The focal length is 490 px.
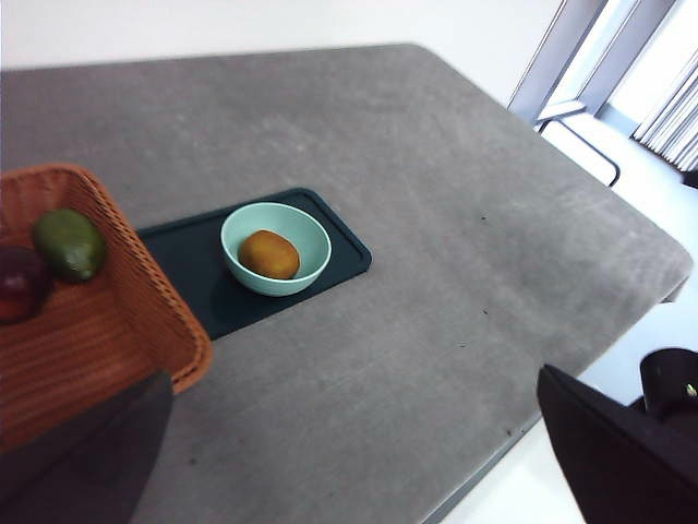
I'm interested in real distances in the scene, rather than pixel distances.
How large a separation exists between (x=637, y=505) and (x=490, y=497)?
1.445 feet

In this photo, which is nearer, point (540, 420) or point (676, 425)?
point (676, 425)

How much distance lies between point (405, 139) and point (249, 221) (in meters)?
0.410

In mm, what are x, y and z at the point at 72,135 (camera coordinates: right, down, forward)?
(-366, -163, 640)

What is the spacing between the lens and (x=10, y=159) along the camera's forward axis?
1.910 feet

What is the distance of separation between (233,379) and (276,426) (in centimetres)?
6.2

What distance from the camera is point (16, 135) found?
61.1 cm

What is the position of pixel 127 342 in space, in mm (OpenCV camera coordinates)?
(-215, 74, 464)

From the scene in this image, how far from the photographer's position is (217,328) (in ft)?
1.674

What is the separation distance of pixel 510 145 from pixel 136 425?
98.0 cm

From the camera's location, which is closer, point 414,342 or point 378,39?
point 414,342

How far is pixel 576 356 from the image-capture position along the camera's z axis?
640 mm

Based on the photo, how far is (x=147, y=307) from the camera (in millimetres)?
460

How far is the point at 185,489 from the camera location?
40.5 centimetres

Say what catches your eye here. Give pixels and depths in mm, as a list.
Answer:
- brownish-orange fruit (269, 254): 539 mm
- dark flat plate (191, 263): 558 mm
- wicker basket (65, 349): 442 mm

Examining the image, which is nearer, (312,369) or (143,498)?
(143,498)

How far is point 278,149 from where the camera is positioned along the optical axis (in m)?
0.753

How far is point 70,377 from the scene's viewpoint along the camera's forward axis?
42.8 cm
